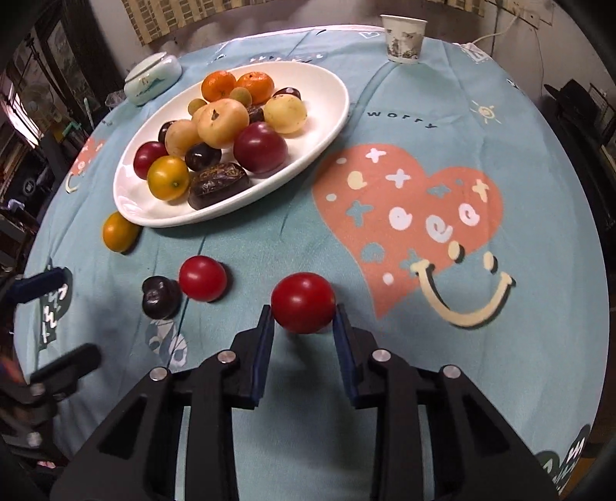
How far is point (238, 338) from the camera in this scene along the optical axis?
0.093 m

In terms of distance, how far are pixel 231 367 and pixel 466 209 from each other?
17.8cm

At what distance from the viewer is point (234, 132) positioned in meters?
0.157

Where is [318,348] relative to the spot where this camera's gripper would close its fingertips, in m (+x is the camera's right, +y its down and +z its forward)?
(0.007, 0.020, 0.001)

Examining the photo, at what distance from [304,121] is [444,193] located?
0.128 meters

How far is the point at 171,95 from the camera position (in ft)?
1.034

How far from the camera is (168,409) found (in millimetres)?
53

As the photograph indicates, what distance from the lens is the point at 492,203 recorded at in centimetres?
14.2

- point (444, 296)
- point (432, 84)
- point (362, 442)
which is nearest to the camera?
point (362, 442)

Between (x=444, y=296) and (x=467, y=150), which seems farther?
(x=467, y=150)

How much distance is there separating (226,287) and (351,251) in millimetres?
86

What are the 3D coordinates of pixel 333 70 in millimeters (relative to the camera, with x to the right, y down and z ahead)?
(40, -252, 257)

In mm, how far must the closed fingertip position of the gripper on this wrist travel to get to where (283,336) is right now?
21

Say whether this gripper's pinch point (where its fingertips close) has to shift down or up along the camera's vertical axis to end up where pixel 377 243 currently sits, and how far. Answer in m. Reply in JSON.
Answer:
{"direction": "up", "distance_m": 0.042}

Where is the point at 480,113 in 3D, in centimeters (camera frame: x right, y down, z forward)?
(20.2, -15.9, 18.1)

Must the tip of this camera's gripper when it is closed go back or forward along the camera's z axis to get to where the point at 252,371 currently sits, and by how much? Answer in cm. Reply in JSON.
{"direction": "back", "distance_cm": 5.6}

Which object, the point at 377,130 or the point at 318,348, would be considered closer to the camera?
the point at 318,348

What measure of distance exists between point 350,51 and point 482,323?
41.5 cm

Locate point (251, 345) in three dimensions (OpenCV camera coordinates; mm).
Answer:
(-21, 37, 87)

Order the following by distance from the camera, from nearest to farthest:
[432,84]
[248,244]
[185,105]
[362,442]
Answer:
[362,442], [248,244], [432,84], [185,105]

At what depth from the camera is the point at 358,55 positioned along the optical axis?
10.78 inches

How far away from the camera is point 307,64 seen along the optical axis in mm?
212

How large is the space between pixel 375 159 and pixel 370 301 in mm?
112

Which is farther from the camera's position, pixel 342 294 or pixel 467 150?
pixel 467 150

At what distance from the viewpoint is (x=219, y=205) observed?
0.447ft

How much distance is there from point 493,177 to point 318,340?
0.195m

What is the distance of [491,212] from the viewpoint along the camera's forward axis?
140mm
